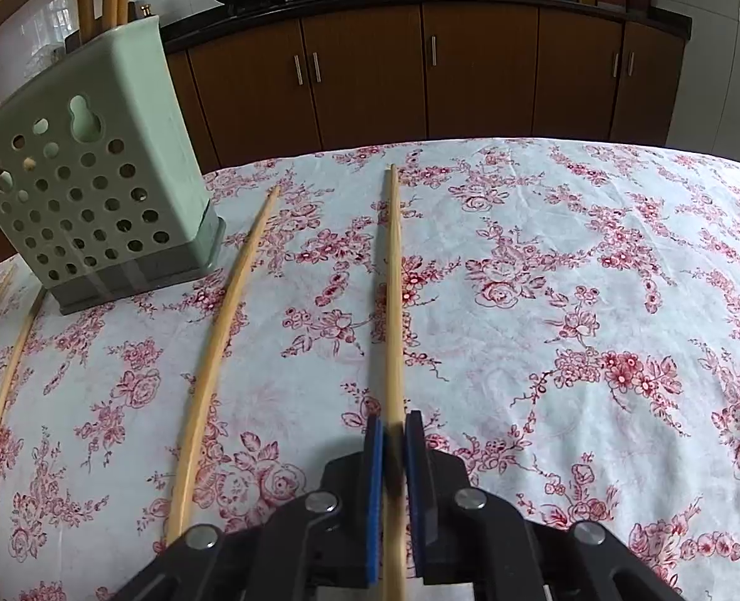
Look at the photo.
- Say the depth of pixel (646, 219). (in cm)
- Roughly 20.3 cm.
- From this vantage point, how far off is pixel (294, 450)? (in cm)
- Roughly 12.5 cm.
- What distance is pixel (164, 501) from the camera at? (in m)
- Roughly 0.113 m.
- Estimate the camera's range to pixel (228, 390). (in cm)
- Roughly 14.6 cm.
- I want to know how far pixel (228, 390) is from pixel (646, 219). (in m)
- Roughly 0.262 m.
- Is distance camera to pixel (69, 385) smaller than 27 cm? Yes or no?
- Yes.
